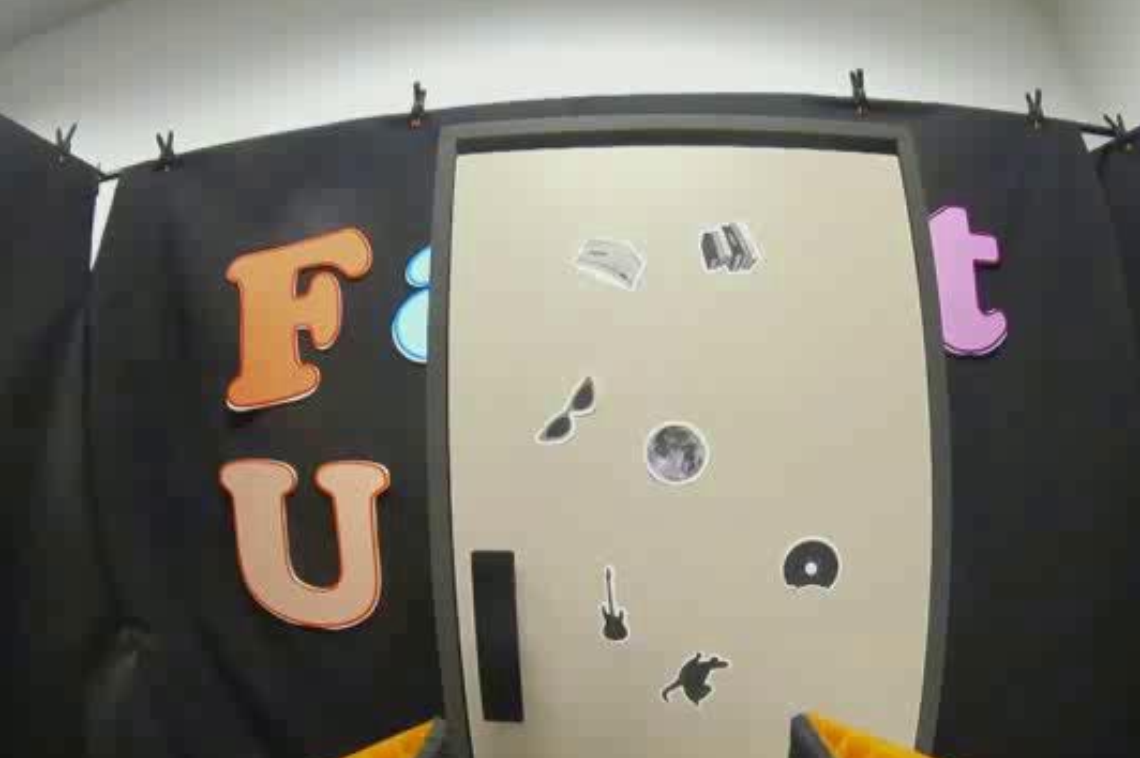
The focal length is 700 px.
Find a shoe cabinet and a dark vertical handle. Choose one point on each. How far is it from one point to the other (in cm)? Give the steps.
Shoe cabinet: pixel (691, 538), depth ≈ 46.4 cm
Dark vertical handle: pixel (498, 634), depth ≈ 45.7 cm
Offset across the image ≈ 15.2 cm
Depth offset = 46.4 − 45.7 = 0.7 cm
Straight-line distance = √(offset across the image² + depth offset²) = √(15.2² + 0.7²) = 15.2 cm
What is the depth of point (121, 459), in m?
0.928
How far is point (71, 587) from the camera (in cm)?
81.7
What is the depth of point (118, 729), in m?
0.807
